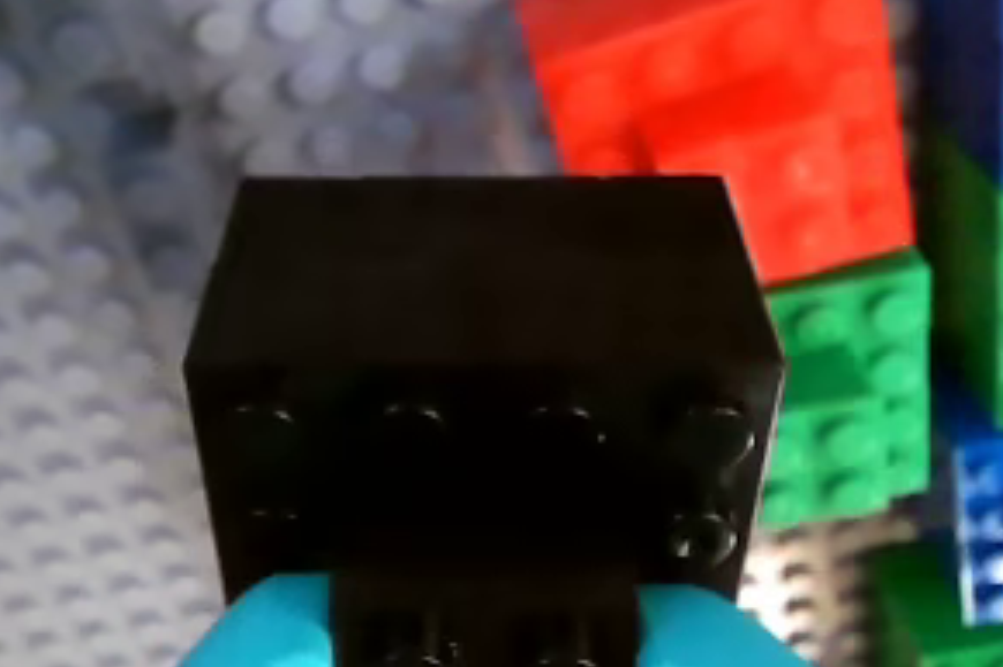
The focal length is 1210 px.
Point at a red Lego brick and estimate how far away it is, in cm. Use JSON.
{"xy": [724, 57], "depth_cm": 10.5}
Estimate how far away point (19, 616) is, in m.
0.17
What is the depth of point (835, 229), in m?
0.10
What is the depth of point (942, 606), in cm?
15.8
